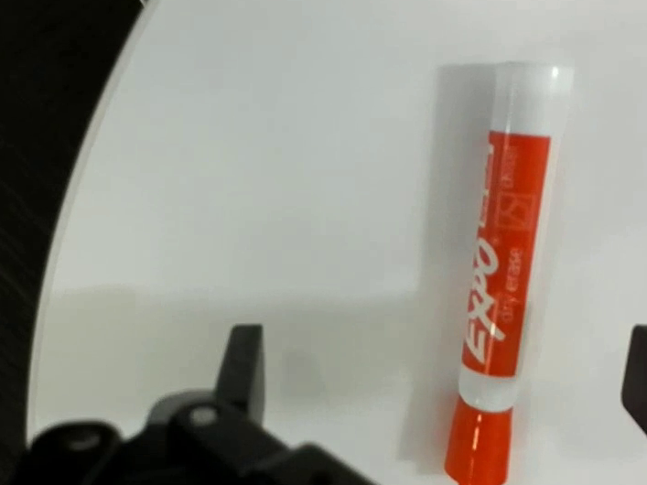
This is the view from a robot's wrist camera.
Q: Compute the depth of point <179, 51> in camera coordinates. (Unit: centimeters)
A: 18 cm
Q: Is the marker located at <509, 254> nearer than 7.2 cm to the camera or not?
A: no
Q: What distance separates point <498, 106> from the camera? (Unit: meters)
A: 0.17 m
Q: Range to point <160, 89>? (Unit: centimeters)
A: 18 cm
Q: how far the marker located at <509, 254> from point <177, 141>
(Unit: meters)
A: 0.09 m
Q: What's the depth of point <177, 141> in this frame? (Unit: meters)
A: 0.18 m
